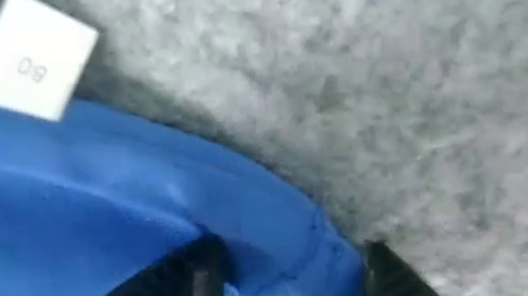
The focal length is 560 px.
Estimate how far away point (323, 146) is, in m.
0.102
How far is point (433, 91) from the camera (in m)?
0.093
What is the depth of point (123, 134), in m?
0.097
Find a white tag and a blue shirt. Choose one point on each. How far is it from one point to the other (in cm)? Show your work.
White tag: pixel (30, 54), depth ≈ 8.9 cm
Blue shirt: pixel (0, 252), depth ≈ 10.2 cm
Offset in the image plane ≈ 3.5 cm
Depth offset = 10.2 - 8.9 = 1.3 cm
Distance = sqrt(offset in the image plane^2 + depth offset^2) = sqrt(3.5^2 + 1.3^2) = 3.7 cm
